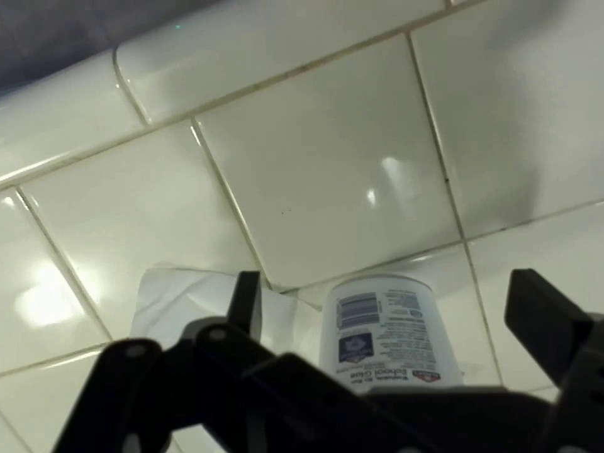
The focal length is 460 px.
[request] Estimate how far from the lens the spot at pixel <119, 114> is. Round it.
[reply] 24 cm or so.
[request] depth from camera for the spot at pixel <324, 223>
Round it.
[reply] The depth is 26 cm.
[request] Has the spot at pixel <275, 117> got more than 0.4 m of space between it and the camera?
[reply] No
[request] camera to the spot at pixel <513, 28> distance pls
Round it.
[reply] Roughly 21 cm.
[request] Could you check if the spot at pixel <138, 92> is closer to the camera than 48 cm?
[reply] Yes
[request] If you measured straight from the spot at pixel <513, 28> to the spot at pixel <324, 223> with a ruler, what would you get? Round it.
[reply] 13 cm
